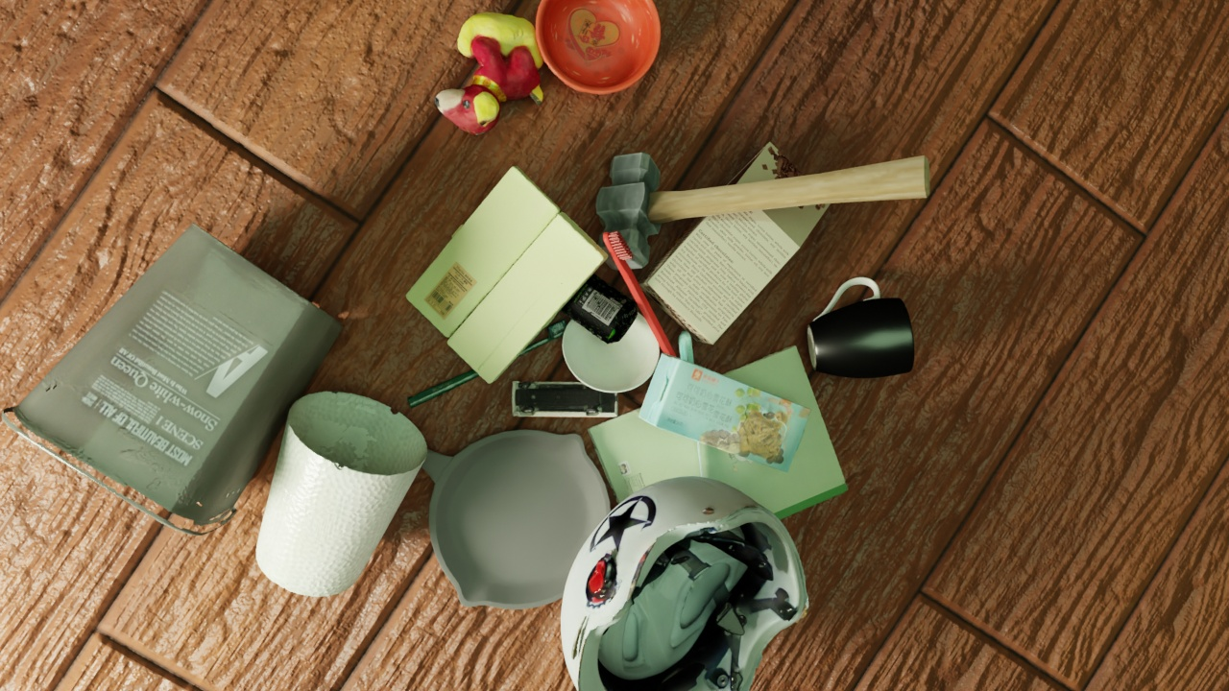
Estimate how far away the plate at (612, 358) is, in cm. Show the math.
Opposite edges: (562, 352), (660, 352)
Actual span parallel to the image plane ~ 10.6 cm
Apparent span = 660 - 562 = 98 px
Focal length ~ 880 px
Depth = focal length * actual span / apparent span = 880 * 10.6 / 98 = 95.2 cm
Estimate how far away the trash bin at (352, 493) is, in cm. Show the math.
Opposite edges: (376, 400), (276, 584)
Actual span parallel to the image plane ~ 20.4 cm
Apparent span = sqrt((376 - 276)**2 + (584 - 400)**2) = 209 px
Depth = focal length * actual span / apparent span = 880 * 20.4 / 209 = 85.9 cm
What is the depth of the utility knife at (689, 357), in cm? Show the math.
Opposite edges: (683, 330), (703, 475)
Actual span parallel to the image plane ~ 16.0 cm
Apparent span = sqrt((703 - 683)**2 + (475 - 330)**2) = 146 px
Depth = focal length * actual span / apparent span = 880 * 16.0 / 146 = 96.4 cm
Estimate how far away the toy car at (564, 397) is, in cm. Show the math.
Opposite edges: (511, 399), (617, 400)
Actual span parallel to the image plane ~ 11.4 cm
Apparent span = sqrt((617 - 511)**2 + (400 - 399)**2) = 106 px
Depth = focal length * actual span / apparent span = 880 * 11.4 / 106 = 94.6 cm
